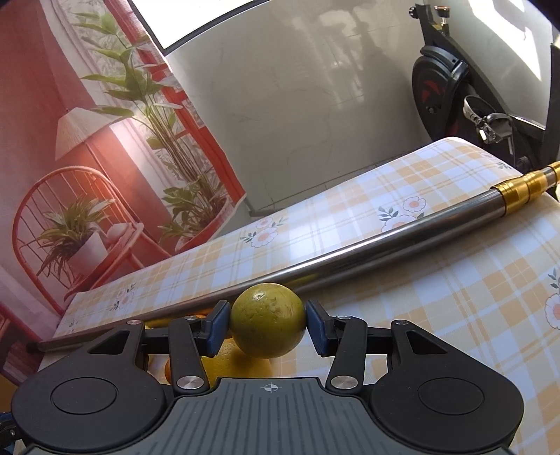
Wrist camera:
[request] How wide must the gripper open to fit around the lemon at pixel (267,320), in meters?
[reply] 0.038 m, roughly.
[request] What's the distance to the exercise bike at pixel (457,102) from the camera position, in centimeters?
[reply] It's 61.0 cm away.
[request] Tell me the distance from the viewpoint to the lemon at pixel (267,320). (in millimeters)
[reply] 120 mm, roughly.
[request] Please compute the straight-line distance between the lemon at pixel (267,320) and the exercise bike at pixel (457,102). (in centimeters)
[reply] Just about 96.2 cm.
